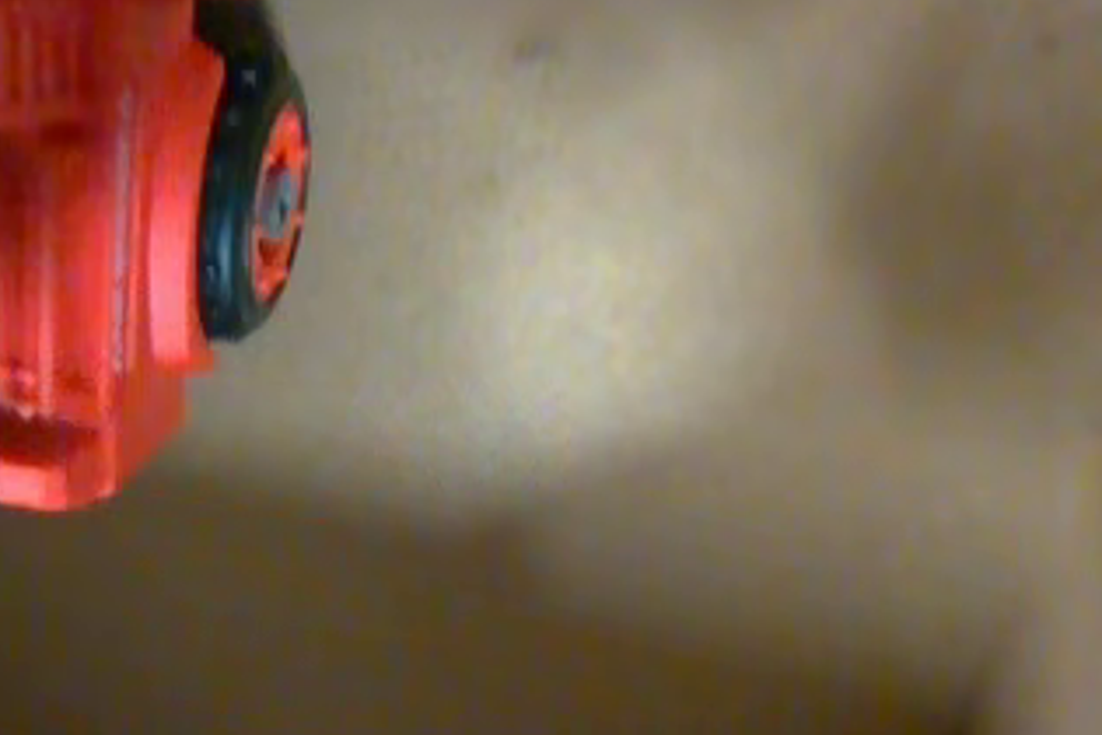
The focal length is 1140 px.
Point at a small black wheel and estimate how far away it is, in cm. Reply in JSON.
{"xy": [264, 138], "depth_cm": 12.0}
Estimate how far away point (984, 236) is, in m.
0.149
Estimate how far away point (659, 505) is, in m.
0.165
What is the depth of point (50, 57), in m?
0.090
